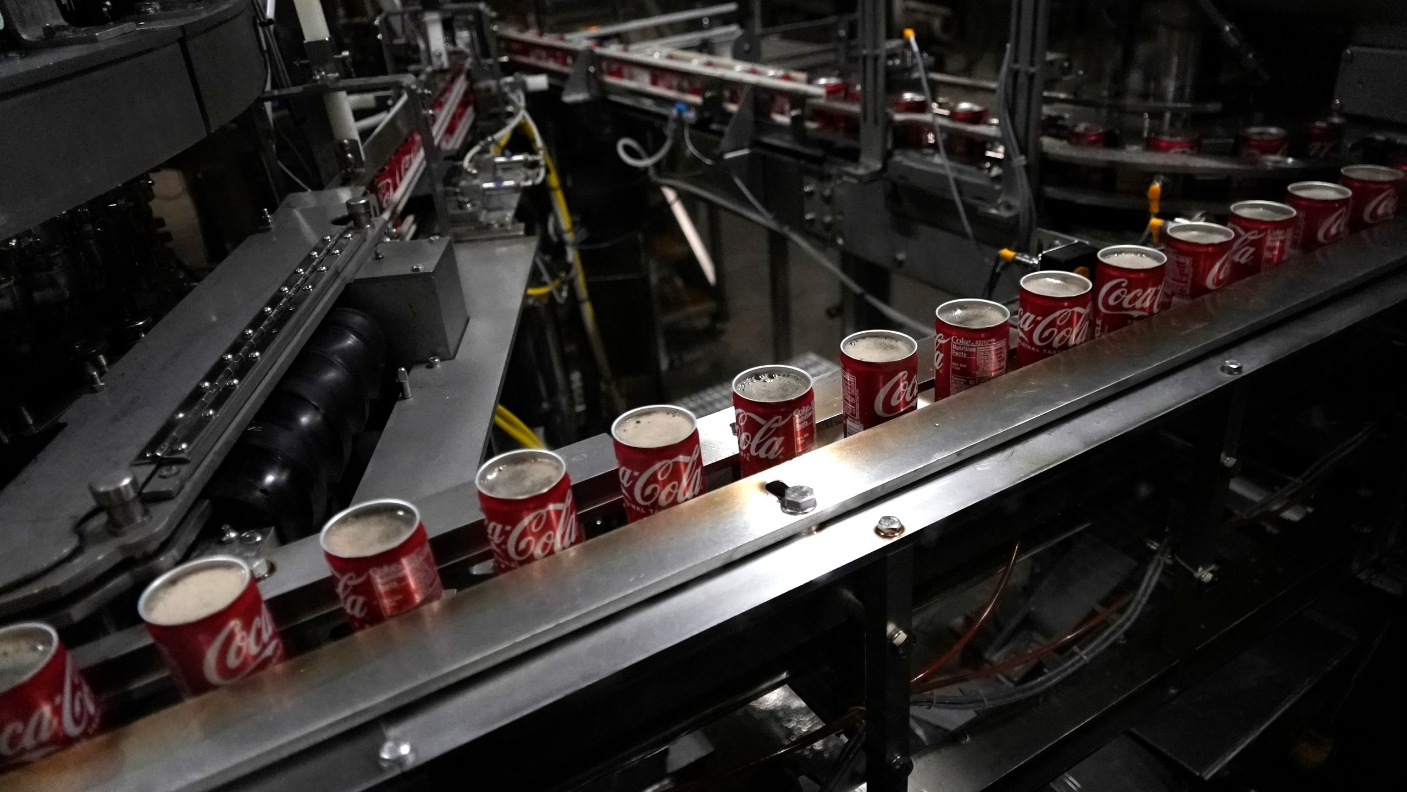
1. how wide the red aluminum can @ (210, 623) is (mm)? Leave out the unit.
62
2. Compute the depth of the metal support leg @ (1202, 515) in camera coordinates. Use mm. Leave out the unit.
881
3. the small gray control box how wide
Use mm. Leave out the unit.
116
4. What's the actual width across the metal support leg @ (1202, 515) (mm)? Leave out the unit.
41
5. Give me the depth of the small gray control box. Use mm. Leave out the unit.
1045
